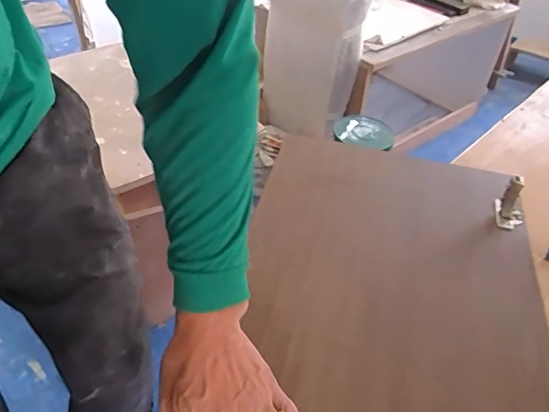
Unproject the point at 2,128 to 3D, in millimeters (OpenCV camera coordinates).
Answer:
(-264, -75, 433)

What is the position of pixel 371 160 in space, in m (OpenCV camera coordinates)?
(0.179, -0.085, 0.827)

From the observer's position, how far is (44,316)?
564 millimetres

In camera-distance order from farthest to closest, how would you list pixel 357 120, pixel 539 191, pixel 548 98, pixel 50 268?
pixel 357 120, pixel 548 98, pixel 539 191, pixel 50 268

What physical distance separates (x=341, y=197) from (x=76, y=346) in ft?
1.465

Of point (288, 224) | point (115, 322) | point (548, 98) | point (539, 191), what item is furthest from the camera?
point (548, 98)

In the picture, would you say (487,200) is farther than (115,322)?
Yes

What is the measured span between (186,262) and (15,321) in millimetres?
1040

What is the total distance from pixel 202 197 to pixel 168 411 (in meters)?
0.194

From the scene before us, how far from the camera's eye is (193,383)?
0.388m

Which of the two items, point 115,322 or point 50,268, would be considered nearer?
point 50,268

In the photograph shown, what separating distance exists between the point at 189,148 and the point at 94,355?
0.382 m

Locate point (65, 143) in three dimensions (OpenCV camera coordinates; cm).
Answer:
(-22.8, -6.8, 48.6)

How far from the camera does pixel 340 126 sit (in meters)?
1.291

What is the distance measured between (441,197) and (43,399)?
1.060 meters

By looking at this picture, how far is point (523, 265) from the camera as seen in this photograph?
61.8cm

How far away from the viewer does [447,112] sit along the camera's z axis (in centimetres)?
210.5

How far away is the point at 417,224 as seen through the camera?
690 mm

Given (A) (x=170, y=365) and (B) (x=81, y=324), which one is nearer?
(A) (x=170, y=365)

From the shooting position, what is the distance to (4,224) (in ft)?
1.508

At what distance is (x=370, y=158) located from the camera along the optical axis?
0.835 meters

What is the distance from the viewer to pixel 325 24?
1311 mm

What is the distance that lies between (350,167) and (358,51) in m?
0.735
